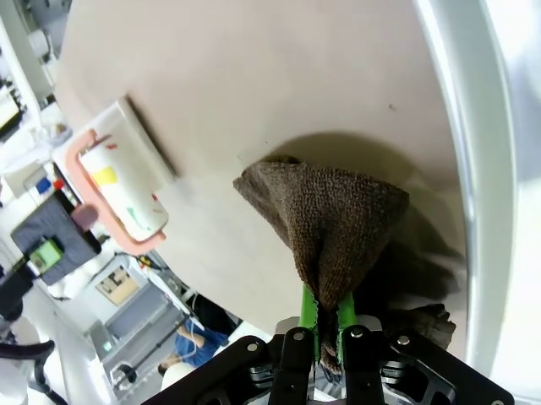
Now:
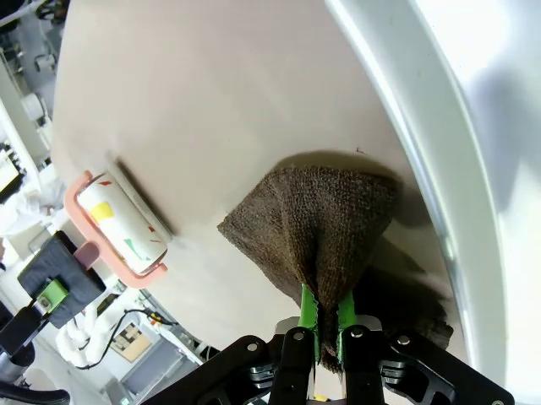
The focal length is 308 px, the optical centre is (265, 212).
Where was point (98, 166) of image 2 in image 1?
[106, 105]
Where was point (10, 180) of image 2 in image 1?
[10, 117]
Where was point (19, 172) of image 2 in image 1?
[20, 109]
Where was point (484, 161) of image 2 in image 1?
[516, 150]
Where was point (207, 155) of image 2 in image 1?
[230, 102]
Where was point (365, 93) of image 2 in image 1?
[412, 62]
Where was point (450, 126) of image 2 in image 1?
[494, 111]
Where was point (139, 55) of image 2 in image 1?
out of view
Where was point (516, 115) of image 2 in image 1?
out of view
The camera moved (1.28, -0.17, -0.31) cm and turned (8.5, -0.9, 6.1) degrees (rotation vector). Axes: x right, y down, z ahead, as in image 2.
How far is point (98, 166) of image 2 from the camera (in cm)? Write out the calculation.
Match in image 1: (106, 105)
Lens distortion: too large to triangulate
Depth ≈ 35.6 cm
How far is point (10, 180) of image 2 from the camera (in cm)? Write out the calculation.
Match in image 1: (10, 117)
Lens distortion: too large to triangulate
Depth ≈ 326.2 cm
